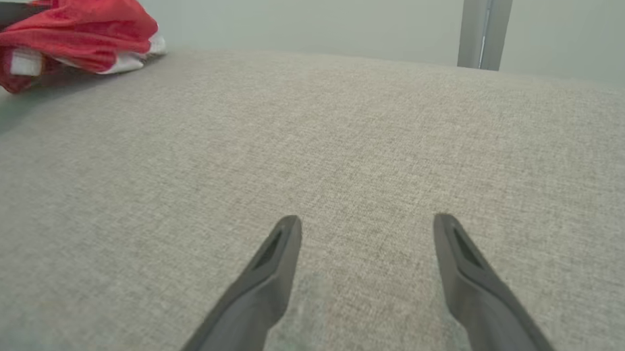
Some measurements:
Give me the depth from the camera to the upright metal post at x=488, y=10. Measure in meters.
0.460m.
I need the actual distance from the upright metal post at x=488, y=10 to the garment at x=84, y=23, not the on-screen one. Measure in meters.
0.484m.
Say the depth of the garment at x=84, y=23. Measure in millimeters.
302mm.
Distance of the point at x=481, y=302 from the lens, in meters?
0.070m.
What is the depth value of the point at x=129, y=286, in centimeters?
13.4cm.
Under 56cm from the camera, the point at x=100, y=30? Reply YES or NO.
YES.
